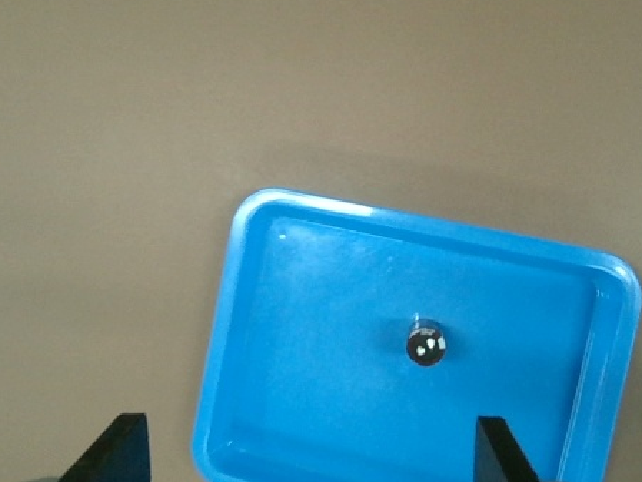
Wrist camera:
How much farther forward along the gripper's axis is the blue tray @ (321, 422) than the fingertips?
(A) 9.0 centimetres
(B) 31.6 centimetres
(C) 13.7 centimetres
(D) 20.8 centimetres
(B)
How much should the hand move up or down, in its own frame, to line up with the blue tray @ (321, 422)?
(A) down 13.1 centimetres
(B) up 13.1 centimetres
(A)
